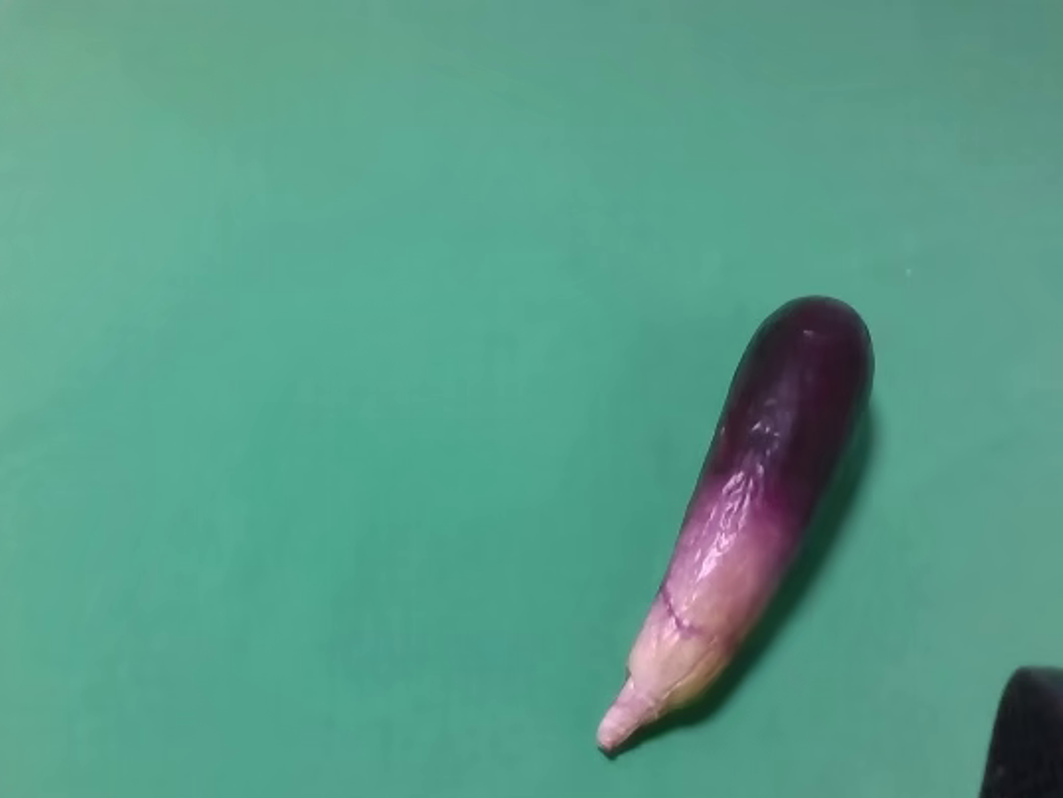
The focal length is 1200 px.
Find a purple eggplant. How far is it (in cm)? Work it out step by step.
Pixel: (751, 505)
Opposite edges: (686, 512), (796, 557)
Size in pixels = sqrt((796 - 686)^2 + (557 - 512)^2) = 119 px
True size ≈ 3.4 cm
Distance from the camera = focal length * true size / size in pixels = 1200 * 3.4 / 119 = 34.3 cm
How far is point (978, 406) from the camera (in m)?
0.423
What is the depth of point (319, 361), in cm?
41.6
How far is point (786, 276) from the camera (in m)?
0.449
